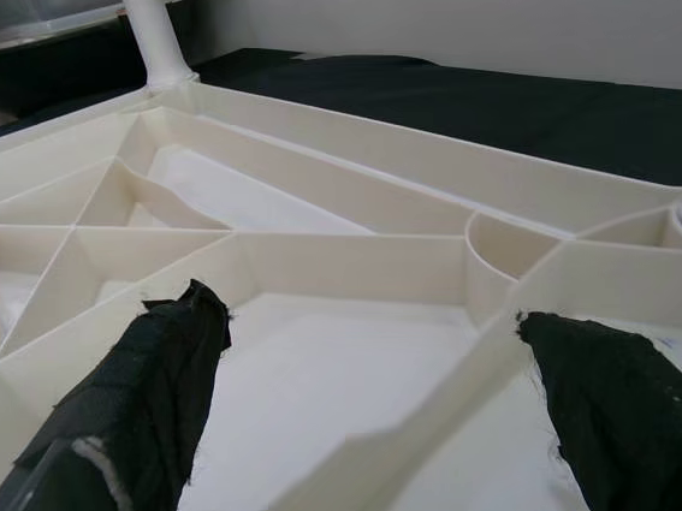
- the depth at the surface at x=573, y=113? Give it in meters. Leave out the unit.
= 0.379
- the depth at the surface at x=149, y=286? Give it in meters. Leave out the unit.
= 0.202
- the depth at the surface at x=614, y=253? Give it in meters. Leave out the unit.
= 0.163
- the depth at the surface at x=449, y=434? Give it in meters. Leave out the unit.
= 0.141
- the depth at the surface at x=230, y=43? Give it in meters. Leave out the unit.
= 0.760
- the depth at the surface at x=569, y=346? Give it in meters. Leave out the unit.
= 0.085
